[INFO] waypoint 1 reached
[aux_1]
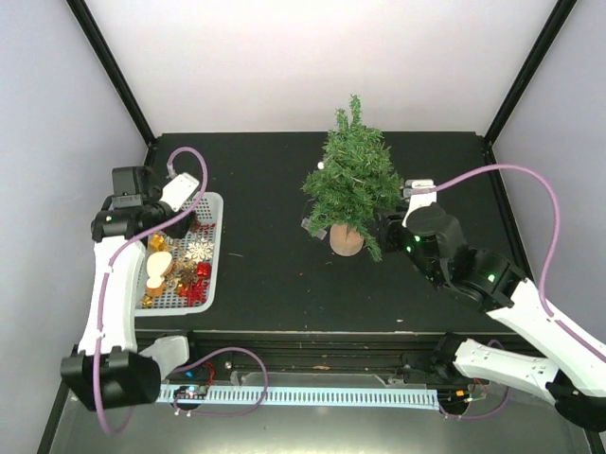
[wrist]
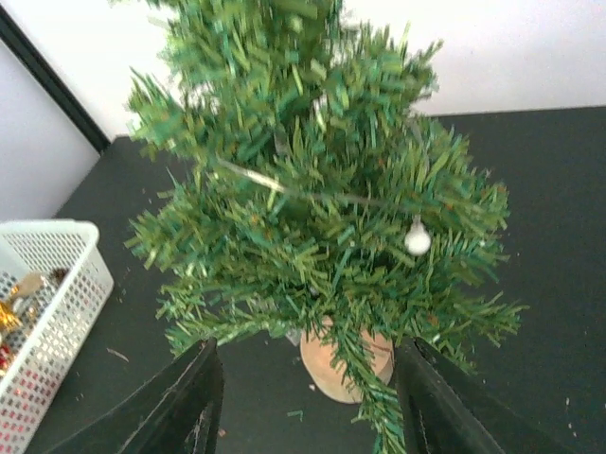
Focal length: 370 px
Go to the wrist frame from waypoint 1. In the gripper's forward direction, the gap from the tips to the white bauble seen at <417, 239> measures 12.9cm.
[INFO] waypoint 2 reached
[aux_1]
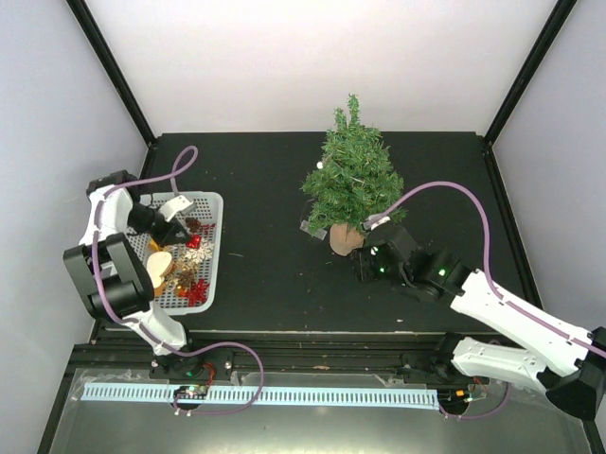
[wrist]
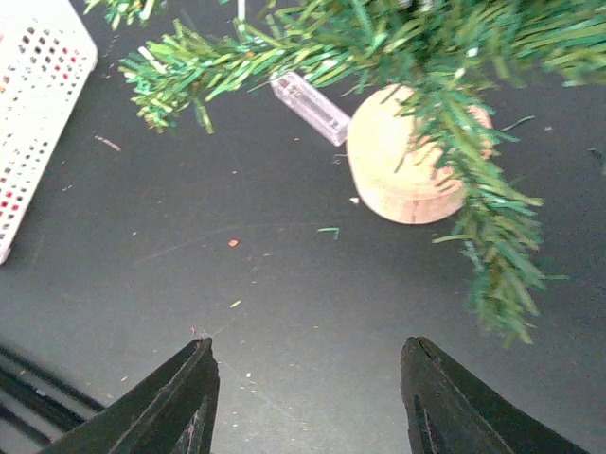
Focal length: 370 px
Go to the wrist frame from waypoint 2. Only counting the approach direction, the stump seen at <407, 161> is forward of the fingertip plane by 16.7cm.
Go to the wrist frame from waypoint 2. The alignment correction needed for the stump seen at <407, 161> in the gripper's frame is 6.5cm right and 0.5cm up.
